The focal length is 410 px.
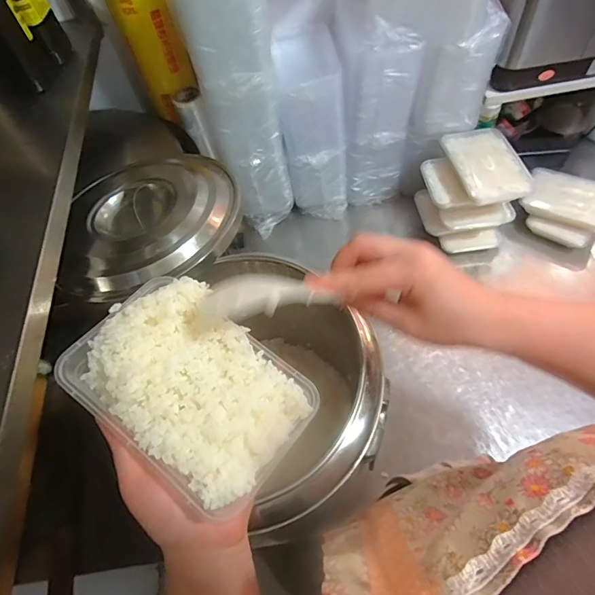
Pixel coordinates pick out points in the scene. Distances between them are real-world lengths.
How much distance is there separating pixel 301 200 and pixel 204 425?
68.6 cm

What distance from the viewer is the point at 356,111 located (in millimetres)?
720

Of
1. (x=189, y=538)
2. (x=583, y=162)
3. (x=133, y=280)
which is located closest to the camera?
(x=189, y=538)

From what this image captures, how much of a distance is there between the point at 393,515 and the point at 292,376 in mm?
127

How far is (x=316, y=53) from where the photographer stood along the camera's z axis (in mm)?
754

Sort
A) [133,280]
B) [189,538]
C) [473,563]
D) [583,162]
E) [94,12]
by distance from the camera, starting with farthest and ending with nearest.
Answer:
1. [583,162]
2. [94,12]
3. [133,280]
4. [189,538]
5. [473,563]

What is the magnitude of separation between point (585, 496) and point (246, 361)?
0.701ft

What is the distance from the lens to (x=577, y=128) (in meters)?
0.897

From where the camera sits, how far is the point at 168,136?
2.306 feet

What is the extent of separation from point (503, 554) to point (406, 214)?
2.760 ft

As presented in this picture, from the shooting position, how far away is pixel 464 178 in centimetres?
71.3

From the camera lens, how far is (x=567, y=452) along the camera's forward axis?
244 millimetres

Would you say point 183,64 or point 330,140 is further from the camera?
point 330,140

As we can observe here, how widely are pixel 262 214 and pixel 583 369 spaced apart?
69.0 centimetres

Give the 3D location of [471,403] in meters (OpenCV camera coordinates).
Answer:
(0.286, 0.175, 0.678)

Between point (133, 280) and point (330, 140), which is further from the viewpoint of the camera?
point (330, 140)

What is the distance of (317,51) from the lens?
2.475 ft

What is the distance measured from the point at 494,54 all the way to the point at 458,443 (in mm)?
622

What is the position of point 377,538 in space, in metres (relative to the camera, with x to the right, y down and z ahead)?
(0.055, 0.166, 0.283)

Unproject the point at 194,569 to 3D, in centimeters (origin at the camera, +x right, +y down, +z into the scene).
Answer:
(-6.8, 18.1, 27.4)

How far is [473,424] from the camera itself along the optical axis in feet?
2.181

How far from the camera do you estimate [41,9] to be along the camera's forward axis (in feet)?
1.841

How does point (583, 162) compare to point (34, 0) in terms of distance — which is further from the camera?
point (583, 162)
